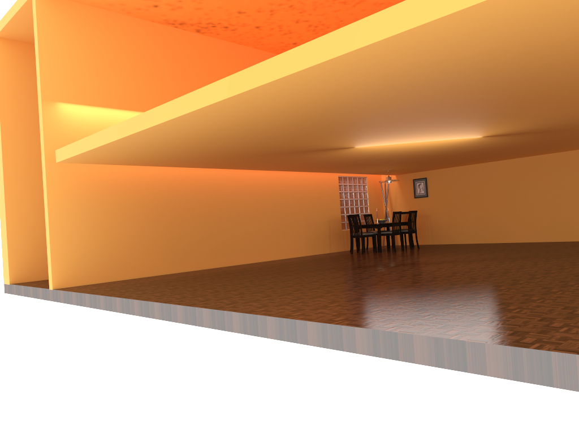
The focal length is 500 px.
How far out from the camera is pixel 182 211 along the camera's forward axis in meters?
8.51

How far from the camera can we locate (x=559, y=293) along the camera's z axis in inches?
152

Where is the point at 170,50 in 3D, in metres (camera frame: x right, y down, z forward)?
(-2.03, -2.84, 8.53)

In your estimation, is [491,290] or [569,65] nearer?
[569,65]

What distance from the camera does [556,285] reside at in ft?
14.0

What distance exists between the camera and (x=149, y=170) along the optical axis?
8125 mm

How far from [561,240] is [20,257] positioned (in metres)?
9.90

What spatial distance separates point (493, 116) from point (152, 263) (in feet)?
17.9

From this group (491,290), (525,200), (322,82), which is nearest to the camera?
(322,82)

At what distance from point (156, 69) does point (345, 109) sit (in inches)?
187

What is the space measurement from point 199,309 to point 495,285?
2667 millimetres

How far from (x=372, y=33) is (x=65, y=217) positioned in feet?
18.6

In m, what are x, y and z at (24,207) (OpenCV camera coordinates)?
(-4.58, -0.17, 8.65)

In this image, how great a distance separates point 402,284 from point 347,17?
217 inches

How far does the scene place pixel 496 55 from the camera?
11.1 feet

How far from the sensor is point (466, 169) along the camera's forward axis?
10968 millimetres

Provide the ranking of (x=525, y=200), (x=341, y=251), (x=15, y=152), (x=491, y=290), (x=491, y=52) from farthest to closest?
1. (x=341, y=251)
2. (x=525, y=200)
3. (x=15, y=152)
4. (x=491, y=290)
5. (x=491, y=52)

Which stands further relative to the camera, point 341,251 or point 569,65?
point 341,251

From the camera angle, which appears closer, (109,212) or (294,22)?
(109,212)

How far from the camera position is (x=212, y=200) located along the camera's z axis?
896 centimetres

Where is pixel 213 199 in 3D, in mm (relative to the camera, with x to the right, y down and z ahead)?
(-1360, -319, 8970)

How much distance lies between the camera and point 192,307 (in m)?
4.47

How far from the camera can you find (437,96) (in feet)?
14.5
